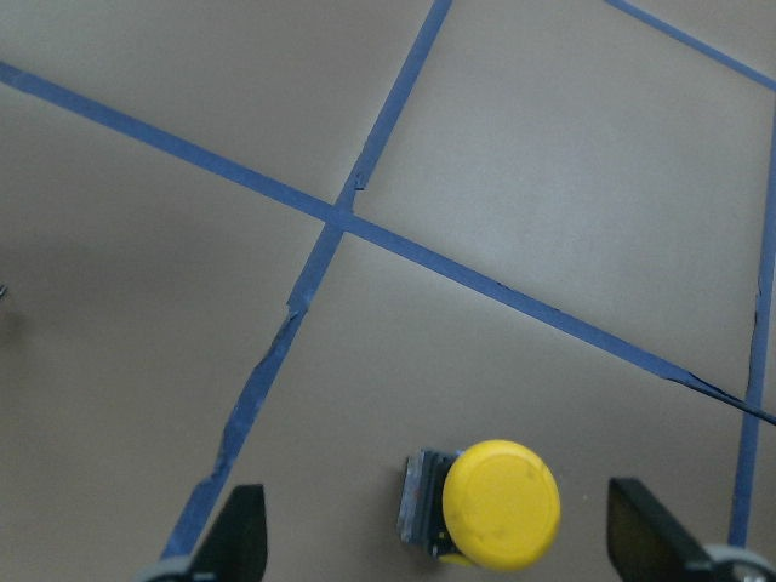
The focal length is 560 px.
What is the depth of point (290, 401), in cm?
24.2
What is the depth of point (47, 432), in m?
0.217
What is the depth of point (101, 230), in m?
0.246
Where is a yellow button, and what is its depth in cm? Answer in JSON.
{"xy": [500, 494], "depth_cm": 17.5}
